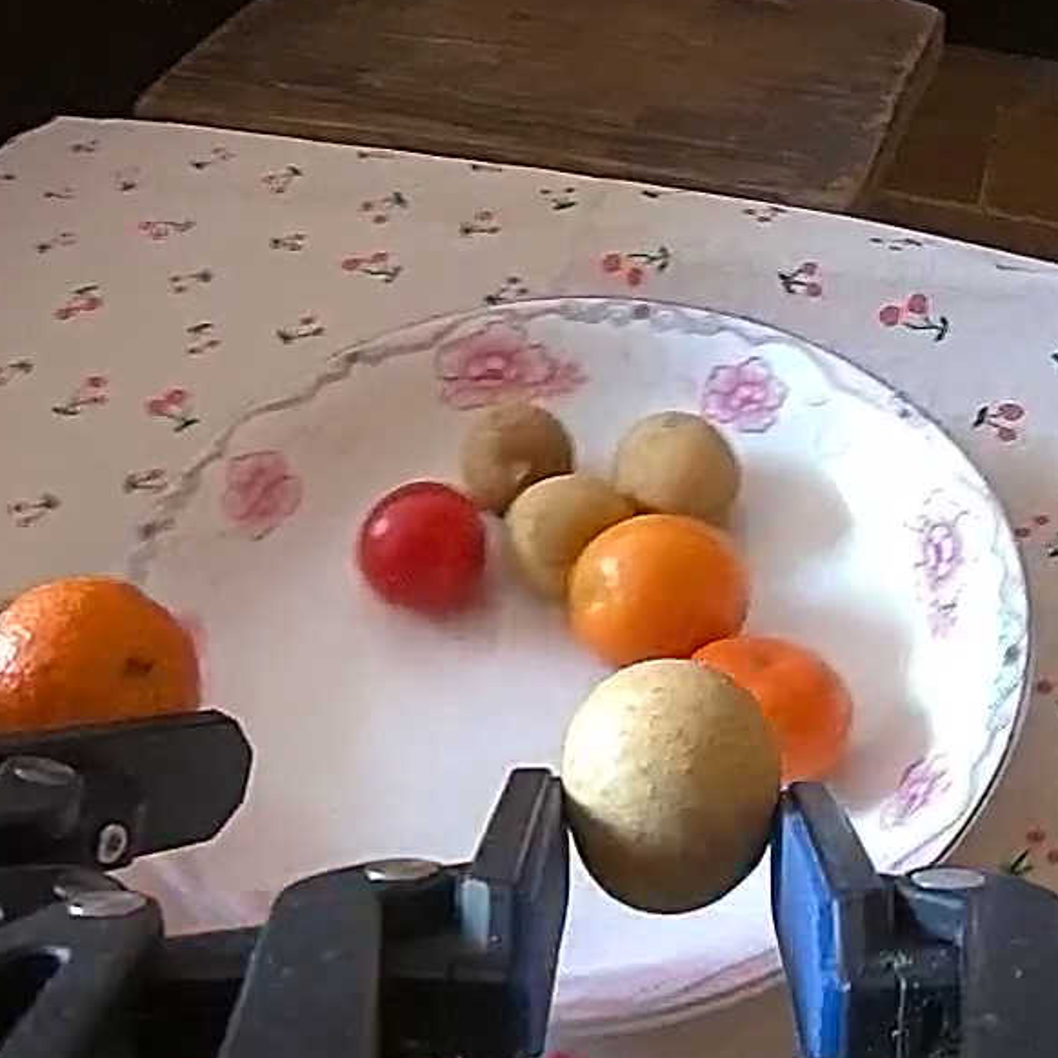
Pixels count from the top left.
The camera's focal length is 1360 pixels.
Q1. With depth measured from the camera, does `depth(the pale round fruit at x=671, y=755) < depth(the orange at x=662, y=582)` hold?
A1. Yes

Q2. Which of the orange at x=662, y=582 or the pale round fruit at x=671, y=755 could a straight wire from the camera reach using the shorter length?
A2. The pale round fruit

